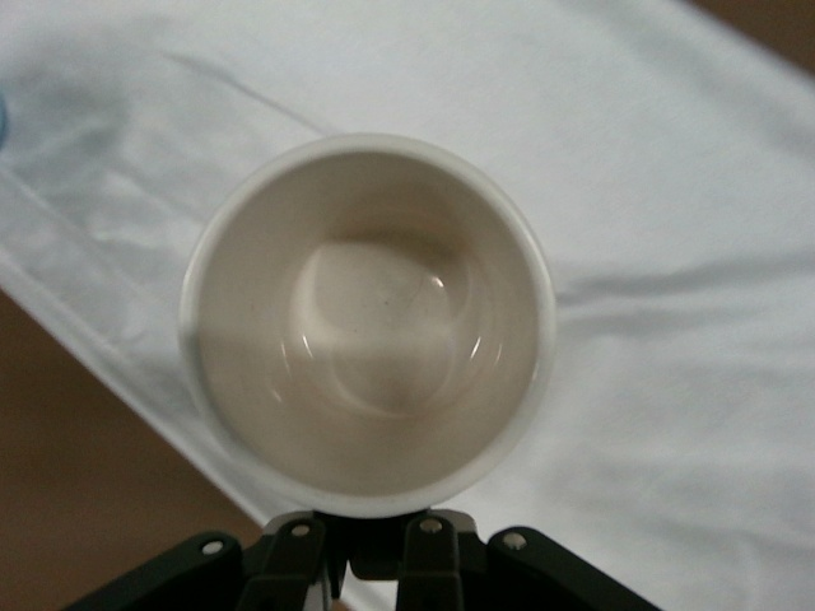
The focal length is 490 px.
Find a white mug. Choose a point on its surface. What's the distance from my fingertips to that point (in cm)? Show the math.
Where the fingertips would meet: pixel (378, 486), depth ≈ 16.4 cm
White mug: pixel (366, 321), depth ≈ 17.5 cm
Forward = object depth − fingertip depth = 17.5 − 16.4 = 1.1 cm
Right of the fingertips ≈ -0.5 cm
Down from the fingertips ≈ -5.5 cm
Straight-line distance = √(forward² + right² + down²) = √(1.1² + (-0.5)² + (-5.5)²) = 5.6 cm
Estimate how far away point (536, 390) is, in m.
0.16
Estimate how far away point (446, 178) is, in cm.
14.8
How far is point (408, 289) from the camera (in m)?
0.18
